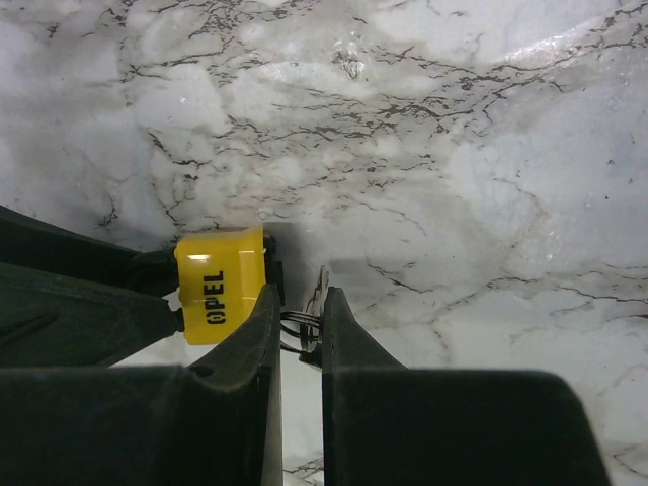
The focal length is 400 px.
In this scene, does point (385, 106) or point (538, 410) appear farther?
point (385, 106)

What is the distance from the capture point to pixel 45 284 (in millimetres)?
119

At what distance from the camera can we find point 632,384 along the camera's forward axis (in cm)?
16.0

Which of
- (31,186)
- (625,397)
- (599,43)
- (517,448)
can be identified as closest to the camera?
(517,448)

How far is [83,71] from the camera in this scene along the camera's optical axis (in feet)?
0.566

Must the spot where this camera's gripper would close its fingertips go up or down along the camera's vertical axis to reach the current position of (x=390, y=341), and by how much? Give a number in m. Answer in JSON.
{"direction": "down", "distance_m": 0.024}

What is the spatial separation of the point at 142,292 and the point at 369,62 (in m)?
0.129

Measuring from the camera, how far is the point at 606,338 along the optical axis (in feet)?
0.514

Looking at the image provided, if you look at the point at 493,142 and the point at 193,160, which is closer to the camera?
the point at 493,142

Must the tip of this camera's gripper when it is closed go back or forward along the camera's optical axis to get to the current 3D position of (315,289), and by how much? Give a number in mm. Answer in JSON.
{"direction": "forward", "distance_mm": 32}

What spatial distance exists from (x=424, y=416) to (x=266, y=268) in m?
0.136

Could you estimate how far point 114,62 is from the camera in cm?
16.8

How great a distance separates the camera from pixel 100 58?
169mm

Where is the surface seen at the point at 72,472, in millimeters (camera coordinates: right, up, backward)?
(-19, -17, -29)

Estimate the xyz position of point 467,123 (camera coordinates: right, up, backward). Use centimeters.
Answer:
(5.1, 4.4, -14.3)

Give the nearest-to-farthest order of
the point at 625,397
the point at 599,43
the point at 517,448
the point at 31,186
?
the point at 517,448 → the point at 599,43 → the point at 625,397 → the point at 31,186

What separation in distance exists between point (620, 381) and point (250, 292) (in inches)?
6.09

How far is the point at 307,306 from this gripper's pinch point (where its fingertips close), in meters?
0.037

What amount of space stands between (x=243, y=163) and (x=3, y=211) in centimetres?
9.3

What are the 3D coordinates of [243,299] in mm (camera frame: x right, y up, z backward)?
(-33, -21, -156)

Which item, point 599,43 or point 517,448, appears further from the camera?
point 599,43

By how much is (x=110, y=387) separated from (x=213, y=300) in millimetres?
126

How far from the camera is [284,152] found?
0.535 ft

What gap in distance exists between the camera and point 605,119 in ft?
0.433

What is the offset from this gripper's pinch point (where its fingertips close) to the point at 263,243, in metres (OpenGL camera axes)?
(-0.020, 0.020, -0.015)

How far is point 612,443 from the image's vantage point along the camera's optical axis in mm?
171

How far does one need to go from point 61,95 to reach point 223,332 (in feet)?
0.433
